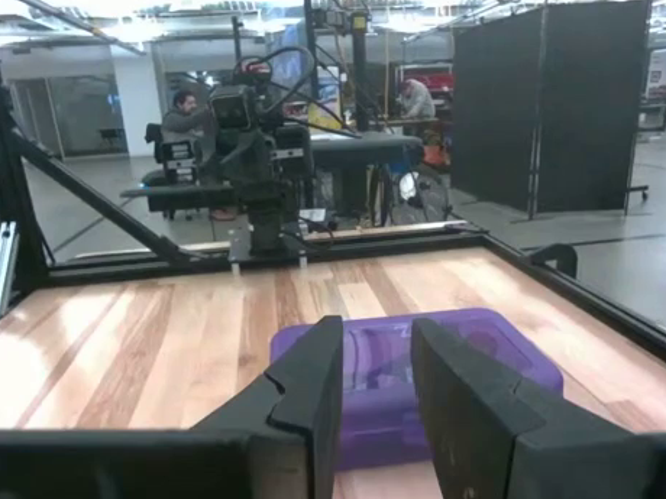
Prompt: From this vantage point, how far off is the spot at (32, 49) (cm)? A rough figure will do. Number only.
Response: 402

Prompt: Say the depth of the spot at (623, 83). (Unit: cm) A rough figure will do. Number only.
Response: 380

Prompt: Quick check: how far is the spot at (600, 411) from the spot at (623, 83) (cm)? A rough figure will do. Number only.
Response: 431

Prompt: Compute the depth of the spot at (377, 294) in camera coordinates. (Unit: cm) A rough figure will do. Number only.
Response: 63

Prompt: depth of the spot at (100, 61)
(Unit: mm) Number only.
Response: 4097

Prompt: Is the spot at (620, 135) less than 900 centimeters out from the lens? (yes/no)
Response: yes

